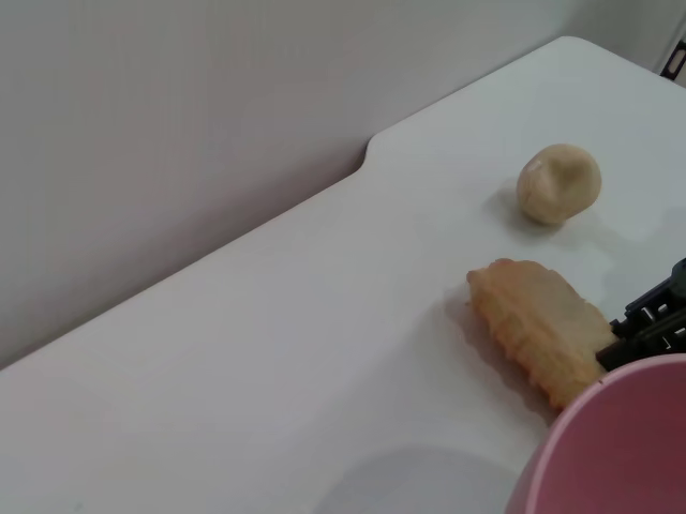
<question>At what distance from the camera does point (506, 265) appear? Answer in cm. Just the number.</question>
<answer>40.1</answer>
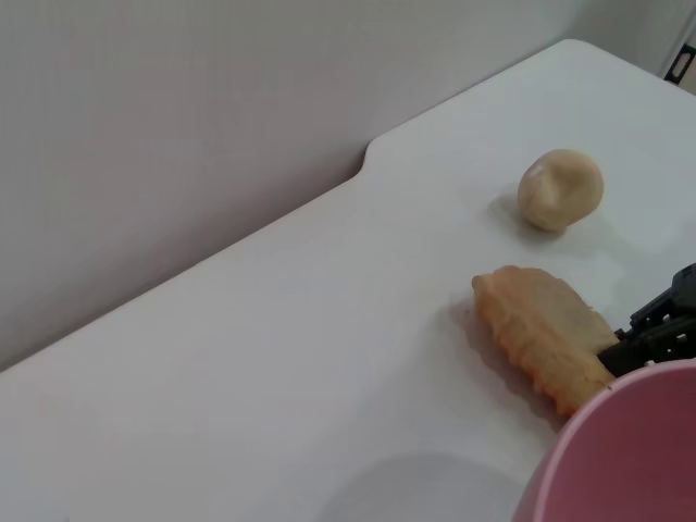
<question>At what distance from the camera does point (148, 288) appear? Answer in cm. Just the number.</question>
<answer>43.0</answer>
